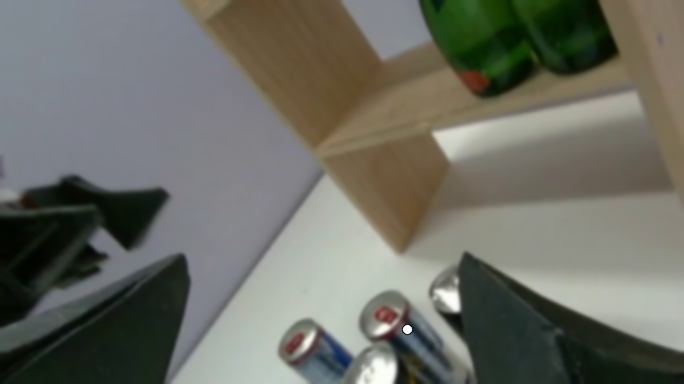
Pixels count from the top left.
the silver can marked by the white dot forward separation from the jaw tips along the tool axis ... 10.5 centimetres.
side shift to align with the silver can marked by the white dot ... Right 6.6 centimetres.
